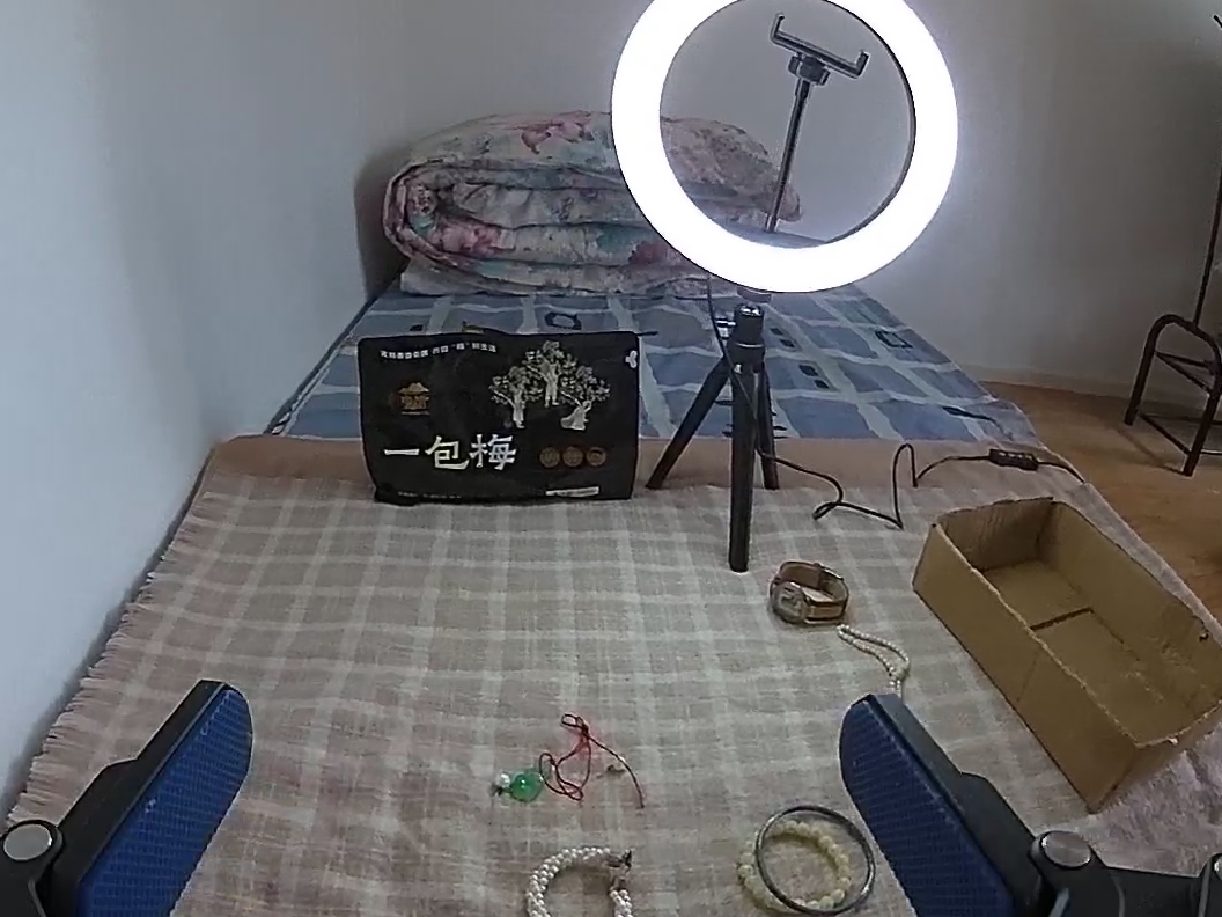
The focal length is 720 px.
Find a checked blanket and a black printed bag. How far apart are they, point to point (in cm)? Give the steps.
Checked blanket: pixel (363, 640), depth ≈ 47.0 cm
Black printed bag: pixel (499, 432), depth ≈ 60.3 cm
Gap across the image ≈ 17.4 cm
Depth gap = 60.3 − 47.0 = 13.3 cm
Distance = √(gap across the image² + depth gap²) = √(17.4² + 13.3²) = 21.9 cm
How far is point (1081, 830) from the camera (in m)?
0.303
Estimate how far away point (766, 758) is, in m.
0.385
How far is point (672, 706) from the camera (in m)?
0.426
